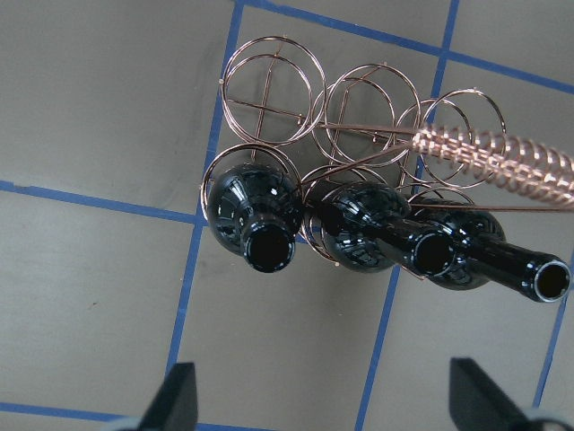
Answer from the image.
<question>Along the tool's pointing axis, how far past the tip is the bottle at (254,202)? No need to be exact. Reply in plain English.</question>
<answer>Along the gripper's pointing direction, the bottle at (254,202) lies ahead of the fingertips by 13 centimetres.</answer>
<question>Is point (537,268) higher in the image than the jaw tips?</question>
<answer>Yes.</answer>
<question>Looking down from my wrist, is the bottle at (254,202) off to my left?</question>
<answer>Yes.</answer>
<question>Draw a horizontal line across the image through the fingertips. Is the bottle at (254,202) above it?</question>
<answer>Yes.</answer>
